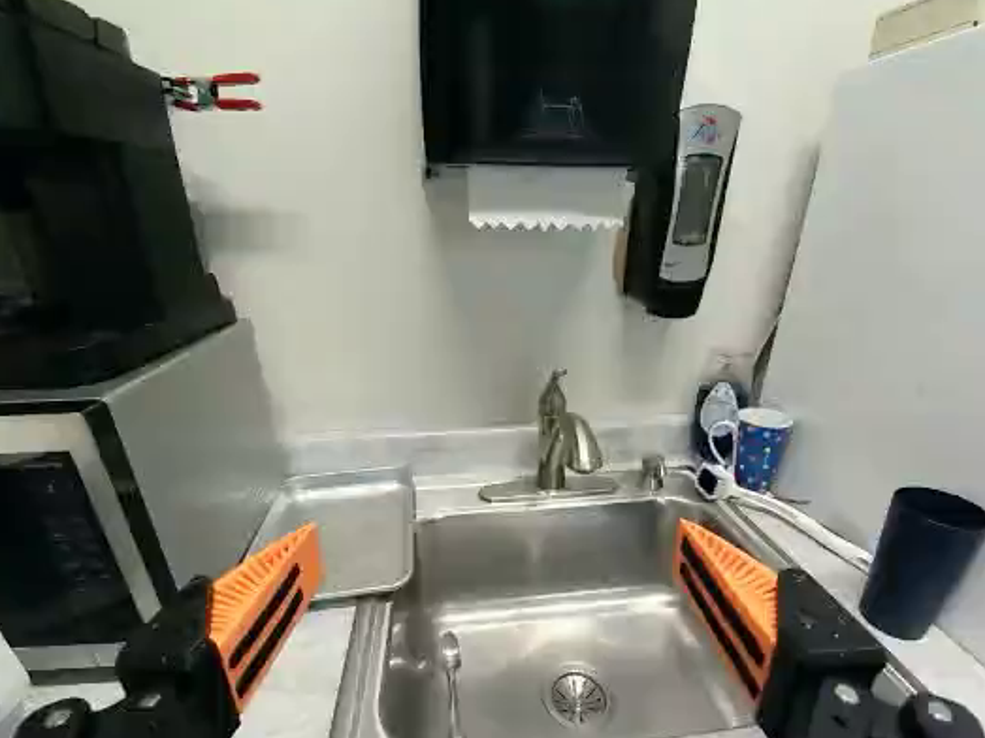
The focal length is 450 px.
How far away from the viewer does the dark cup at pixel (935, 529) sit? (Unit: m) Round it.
0.47m
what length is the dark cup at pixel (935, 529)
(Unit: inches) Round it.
7in
